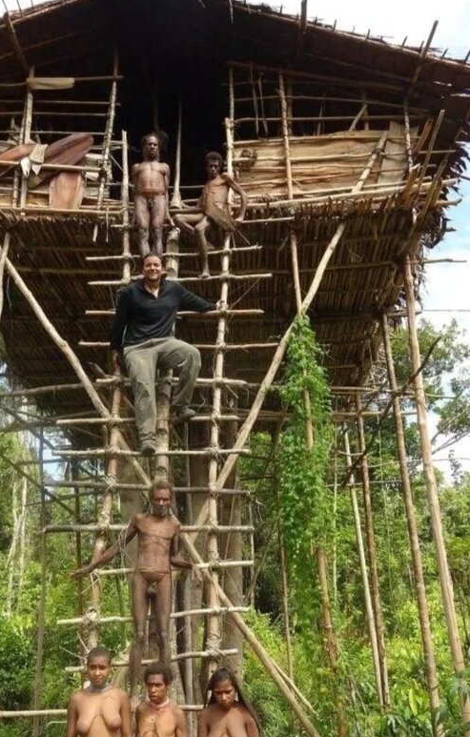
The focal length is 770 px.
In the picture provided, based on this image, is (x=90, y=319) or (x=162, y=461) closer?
(x=162, y=461)

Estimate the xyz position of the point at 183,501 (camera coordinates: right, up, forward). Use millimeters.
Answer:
(-775, -1995, 11466)

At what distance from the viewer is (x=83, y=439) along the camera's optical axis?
40.7 ft

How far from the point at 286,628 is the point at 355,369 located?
401 centimetres

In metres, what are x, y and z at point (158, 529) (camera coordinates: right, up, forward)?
(-0.57, -1.21, 5.75)

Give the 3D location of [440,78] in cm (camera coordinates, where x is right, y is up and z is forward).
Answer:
(220, 310, 830)

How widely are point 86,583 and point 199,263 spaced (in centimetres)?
676

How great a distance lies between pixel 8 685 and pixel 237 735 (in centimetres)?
908

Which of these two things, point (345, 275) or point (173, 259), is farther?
point (345, 275)

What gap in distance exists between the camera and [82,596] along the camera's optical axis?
10.4 metres

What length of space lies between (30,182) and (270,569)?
15.2 meters

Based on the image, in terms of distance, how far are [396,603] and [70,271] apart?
1224 cm

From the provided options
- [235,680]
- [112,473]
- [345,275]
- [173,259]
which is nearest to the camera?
[235,680]

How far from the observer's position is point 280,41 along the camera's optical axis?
8.56 m

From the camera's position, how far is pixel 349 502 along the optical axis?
18.8 metres

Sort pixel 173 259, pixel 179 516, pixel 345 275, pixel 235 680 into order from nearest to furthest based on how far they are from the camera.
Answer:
1. pixel 235 680
2. pixel 173 259
3. pixel 345 275
4. pixel 179 516

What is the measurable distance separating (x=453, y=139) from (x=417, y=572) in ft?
15.6

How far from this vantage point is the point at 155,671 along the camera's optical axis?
480cm

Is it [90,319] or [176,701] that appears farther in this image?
[90,319]

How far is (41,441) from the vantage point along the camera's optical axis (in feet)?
32.9

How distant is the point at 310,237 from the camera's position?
26.2ft

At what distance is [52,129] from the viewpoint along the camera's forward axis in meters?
9.49

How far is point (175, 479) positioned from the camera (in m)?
12.5
